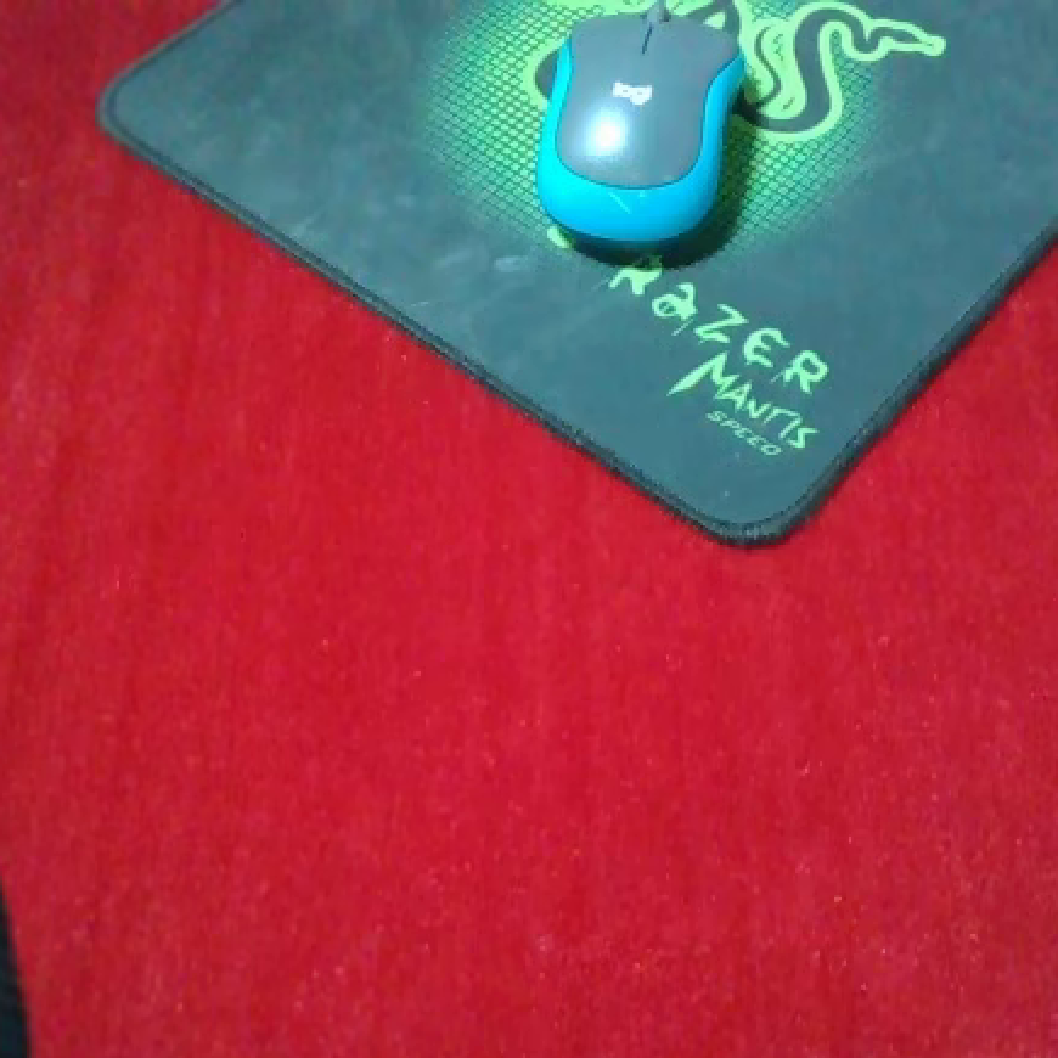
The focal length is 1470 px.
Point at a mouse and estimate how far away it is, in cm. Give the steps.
Position in the image: (645, 91)
Endpoints: (549, 102), (722, 143)
Span in the image = sqrt((722 - 549)^2 + (143 - 102)^2) = 178 px
True span: about 5.2 cm
Depth = focal length * true span / span in the image = 1470 * 5.2 / 178 = 42.9 cm
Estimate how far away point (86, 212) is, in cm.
46.1
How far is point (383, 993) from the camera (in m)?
0.340
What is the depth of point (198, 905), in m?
0.351
